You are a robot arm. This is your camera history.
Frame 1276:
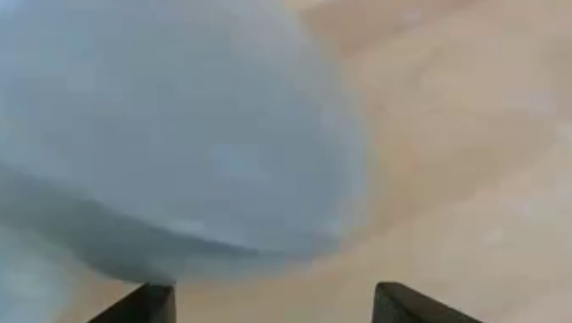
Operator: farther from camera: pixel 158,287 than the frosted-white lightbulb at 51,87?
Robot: No
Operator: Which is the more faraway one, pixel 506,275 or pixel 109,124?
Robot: Pixel 506,275 is deeper.
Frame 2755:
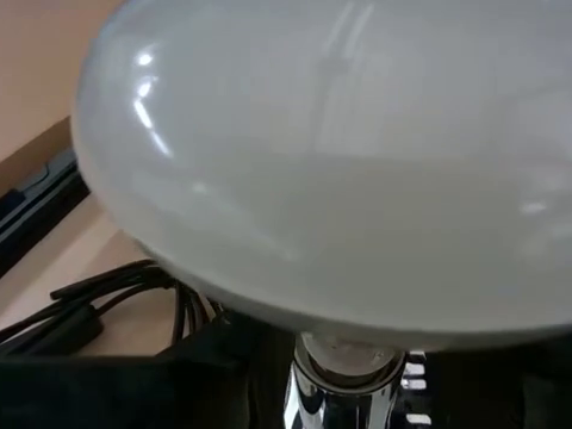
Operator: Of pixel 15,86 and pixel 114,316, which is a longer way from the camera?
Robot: pixel 15,86
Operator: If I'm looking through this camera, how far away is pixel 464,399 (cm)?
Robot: 7.1 cm.
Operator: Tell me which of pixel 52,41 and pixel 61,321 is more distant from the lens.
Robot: I'd go with pixel 52,41.
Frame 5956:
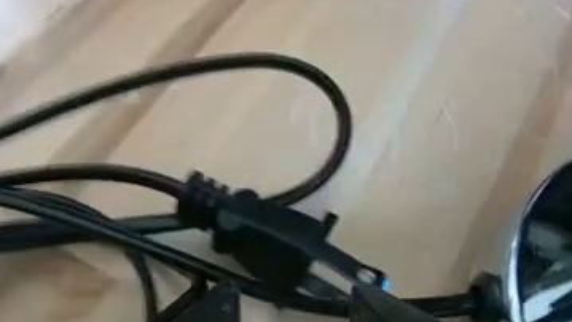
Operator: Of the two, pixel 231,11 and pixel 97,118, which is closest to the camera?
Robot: Going with pixel 97,118.
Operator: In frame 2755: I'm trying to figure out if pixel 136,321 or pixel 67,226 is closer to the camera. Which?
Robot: Pixel 136,321 is the nearer one.
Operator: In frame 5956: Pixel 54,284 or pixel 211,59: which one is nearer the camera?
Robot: Pixel 54,284 is the nearer one.
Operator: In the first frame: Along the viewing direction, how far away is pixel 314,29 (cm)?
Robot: Looks like 14.3 cm.
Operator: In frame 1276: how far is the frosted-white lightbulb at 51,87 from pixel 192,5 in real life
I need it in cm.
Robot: Looks like 4.0 cm.
